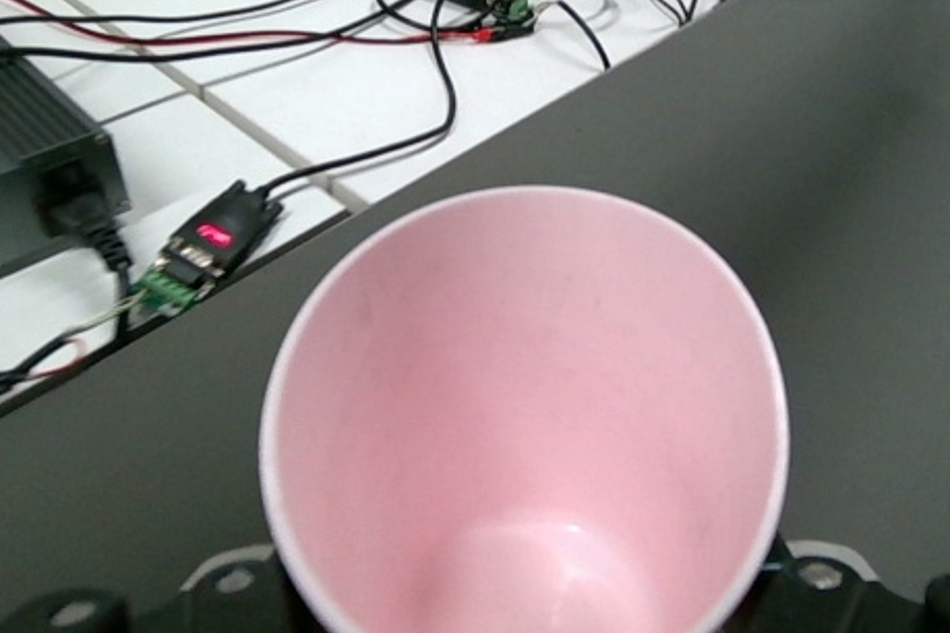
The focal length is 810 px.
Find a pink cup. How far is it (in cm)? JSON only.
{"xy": [524, 435], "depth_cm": 17.8}
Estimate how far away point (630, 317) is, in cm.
15.3
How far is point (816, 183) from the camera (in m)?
0.557
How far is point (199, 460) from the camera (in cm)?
33.2
